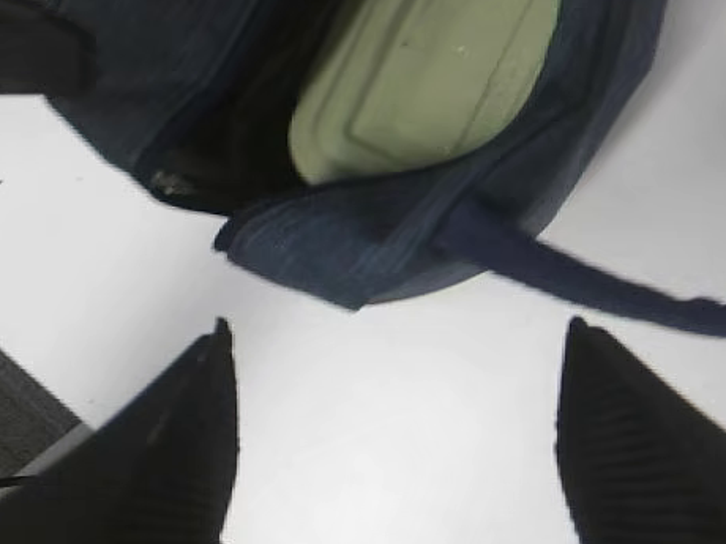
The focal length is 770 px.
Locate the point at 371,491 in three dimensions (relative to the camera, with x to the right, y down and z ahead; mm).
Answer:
(5, 109, 396)

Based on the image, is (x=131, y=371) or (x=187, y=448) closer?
(x=187, y=448)

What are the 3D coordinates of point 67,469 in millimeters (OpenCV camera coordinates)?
(-31, 20, 85)

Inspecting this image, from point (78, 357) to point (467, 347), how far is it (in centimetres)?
21.5

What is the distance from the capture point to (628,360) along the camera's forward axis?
10.5 cm

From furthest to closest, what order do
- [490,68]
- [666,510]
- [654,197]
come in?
[654,197] > [490,68] > [666,510]

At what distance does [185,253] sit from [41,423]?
1.18 m

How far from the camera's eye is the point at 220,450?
4.41 inches

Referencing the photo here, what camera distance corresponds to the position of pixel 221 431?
113 millimetres

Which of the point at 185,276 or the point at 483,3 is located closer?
the point at 483,3

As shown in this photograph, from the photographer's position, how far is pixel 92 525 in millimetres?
74

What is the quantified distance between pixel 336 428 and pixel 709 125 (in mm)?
234

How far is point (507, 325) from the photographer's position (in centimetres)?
37.9

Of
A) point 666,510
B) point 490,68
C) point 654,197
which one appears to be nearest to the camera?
point 666,510

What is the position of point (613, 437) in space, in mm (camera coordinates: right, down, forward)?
(31, 20, 96)

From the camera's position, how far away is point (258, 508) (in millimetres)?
412

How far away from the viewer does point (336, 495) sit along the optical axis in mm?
401

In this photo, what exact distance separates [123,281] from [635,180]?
27.4cm

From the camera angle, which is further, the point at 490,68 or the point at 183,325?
the point at 183,325

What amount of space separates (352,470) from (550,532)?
100 millimetres

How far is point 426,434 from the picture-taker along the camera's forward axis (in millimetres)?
389

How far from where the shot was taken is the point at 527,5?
0.26m

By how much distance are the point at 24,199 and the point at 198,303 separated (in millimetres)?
123
